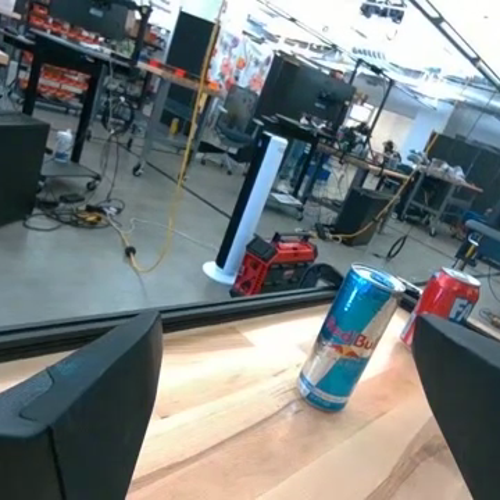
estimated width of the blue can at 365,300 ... 48 mm
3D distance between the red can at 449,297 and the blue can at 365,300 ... 249 mm
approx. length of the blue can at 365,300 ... 136 mm
